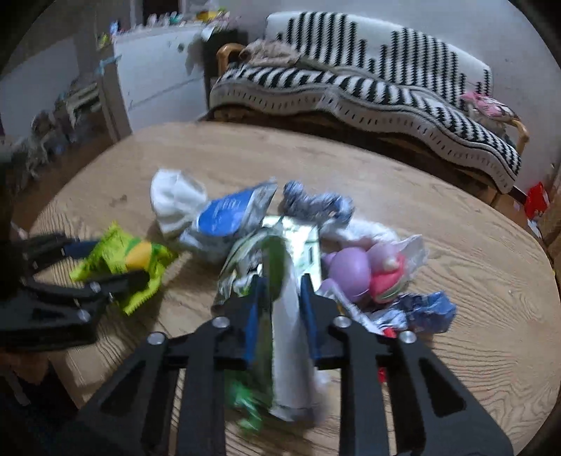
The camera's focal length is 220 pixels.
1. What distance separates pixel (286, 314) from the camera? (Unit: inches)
Maybe 3.9 in.
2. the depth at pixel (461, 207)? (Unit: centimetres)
Close to 26.3 cm.
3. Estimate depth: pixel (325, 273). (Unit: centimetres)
Approximately 17.9 cm.
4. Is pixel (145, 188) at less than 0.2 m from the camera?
nope
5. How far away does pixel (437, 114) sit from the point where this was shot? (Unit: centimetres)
Pixel (437, 114) sits about 61.8 cm away.
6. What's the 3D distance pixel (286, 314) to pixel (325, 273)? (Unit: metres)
I'd say 0.087 m.
